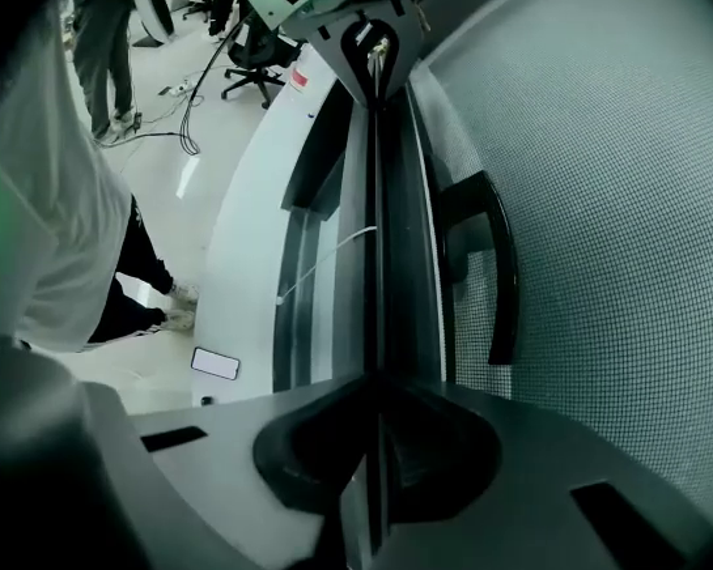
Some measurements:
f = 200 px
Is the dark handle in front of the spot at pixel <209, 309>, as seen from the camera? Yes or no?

Yes

